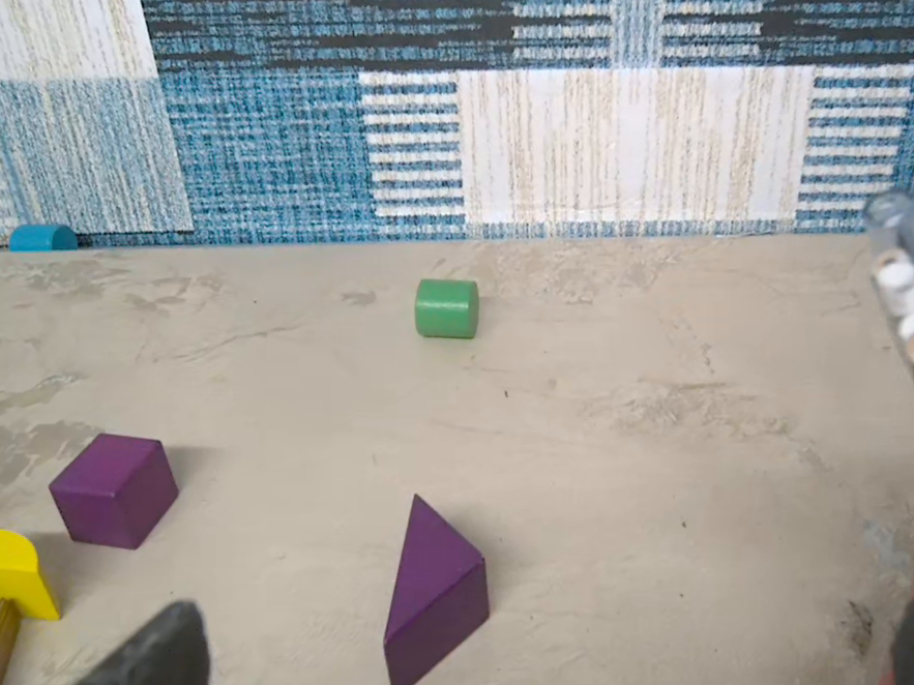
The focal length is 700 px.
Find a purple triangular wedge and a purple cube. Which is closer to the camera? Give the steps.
Purple triangular wedge: at (431, 599), depth ≈ 22.8 cm
Purple cube: at (115, 489), depth ≈ 27.0 cm
Compare the depths: 22.8 < 27.0
Closer: purple triangular wedge
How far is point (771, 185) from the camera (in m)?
0.53
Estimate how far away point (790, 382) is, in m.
0.36
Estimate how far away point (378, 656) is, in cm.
24.3
